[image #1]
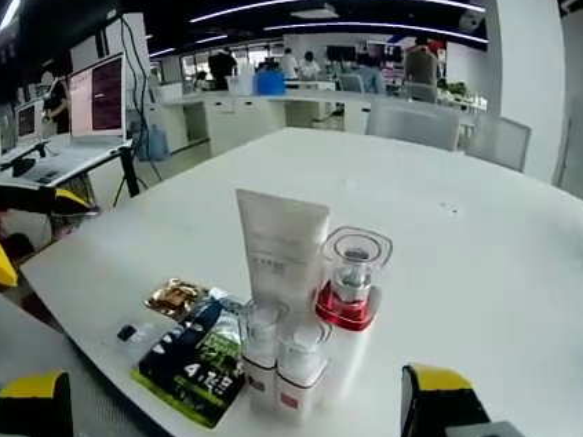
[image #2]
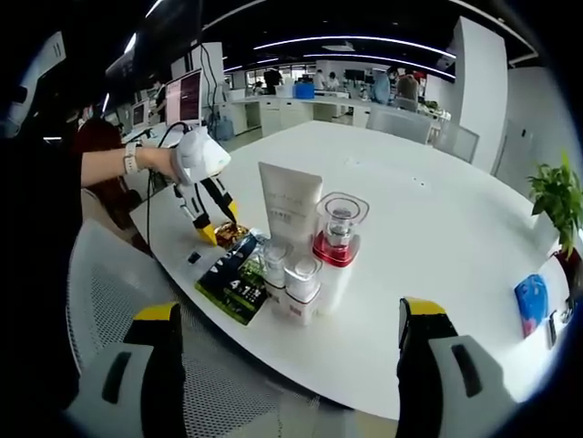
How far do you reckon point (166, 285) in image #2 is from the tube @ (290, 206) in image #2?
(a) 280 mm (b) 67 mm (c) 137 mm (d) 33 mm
a
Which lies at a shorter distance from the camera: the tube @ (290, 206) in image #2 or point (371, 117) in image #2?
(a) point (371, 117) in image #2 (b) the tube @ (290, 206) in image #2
b
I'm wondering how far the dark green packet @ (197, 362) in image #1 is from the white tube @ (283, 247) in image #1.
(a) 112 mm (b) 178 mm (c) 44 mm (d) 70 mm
b
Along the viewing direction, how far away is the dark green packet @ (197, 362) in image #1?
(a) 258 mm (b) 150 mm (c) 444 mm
a
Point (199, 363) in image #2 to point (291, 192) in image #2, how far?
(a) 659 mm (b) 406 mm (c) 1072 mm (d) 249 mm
d
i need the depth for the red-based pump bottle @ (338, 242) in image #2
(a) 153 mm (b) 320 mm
a
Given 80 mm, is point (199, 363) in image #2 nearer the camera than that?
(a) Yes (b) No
b
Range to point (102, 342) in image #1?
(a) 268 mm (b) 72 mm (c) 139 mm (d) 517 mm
a
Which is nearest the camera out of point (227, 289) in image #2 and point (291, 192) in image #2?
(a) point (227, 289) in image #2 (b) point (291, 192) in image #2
b
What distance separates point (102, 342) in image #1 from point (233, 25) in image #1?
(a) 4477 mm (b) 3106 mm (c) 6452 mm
c
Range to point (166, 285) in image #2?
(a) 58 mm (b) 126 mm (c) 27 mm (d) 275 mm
d
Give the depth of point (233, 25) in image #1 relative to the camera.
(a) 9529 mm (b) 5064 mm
b
